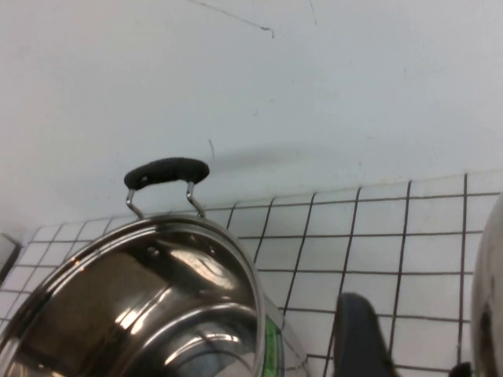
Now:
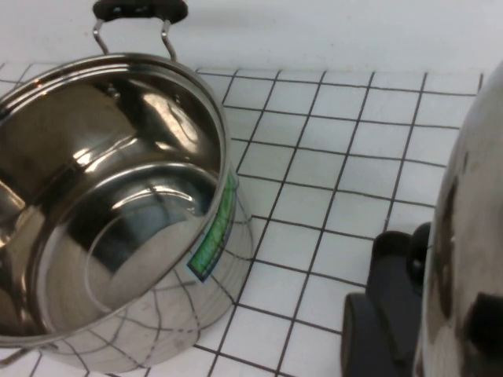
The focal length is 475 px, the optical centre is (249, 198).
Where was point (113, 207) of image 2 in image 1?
[166, 363]
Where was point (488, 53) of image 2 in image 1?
out of view
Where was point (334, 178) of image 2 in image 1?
[391, 302]
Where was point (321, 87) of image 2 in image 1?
[359, 204]
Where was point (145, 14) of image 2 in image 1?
[171, 178]
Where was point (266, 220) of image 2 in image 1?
[325, 359]
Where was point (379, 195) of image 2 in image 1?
[444, 317]
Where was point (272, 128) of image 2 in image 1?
[316, 254]
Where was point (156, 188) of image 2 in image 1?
[206, 334]
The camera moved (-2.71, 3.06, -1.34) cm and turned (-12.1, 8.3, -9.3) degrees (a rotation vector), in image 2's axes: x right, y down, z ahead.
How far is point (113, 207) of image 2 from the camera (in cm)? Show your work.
Match in image 1: (166, 363)
Lens distortion: small
Corrected for the turn = (166, 363) rotated by (12.1, -8.3, 9.3) degrees = (81, 241)
Shift in y = 241 - 207 = 34 px
Pixels from centre = 241 - 198 = 43 px
Depth = (focal length * move down - pixels from centre * move ahead) / shift = (475 * 3.06 - 43 * (-1.34)) / 34 = (1453.5 - (-57.62)) / 34 = 1511.12 / 34 = 44.4 cm
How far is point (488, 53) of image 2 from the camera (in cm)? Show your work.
Match in image 1: out of view, so can't triangulate
Depth: about 42.2 cm
